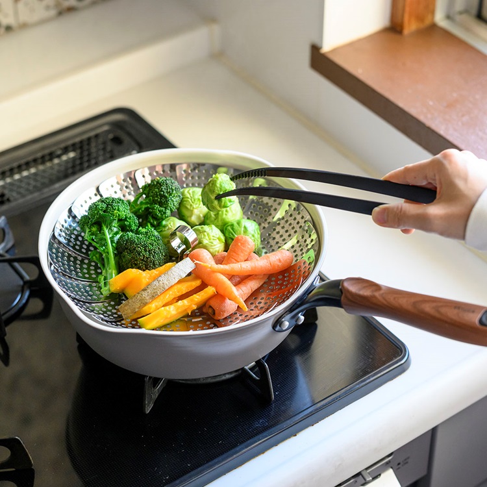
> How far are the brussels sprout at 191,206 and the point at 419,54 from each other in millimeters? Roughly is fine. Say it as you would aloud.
three hundred thirty-five millimetres
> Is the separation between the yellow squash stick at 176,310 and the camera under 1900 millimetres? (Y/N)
Y
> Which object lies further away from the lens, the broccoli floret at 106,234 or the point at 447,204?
the broccoli floret at 106,234
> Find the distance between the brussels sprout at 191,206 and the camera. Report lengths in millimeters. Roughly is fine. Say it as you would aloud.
nine hundred sixty-two millimetres
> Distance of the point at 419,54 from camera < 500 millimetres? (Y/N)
N
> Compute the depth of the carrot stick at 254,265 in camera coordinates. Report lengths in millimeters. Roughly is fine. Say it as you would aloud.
eight hundred ninety-two millimetres
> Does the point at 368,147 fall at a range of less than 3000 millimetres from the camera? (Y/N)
Y
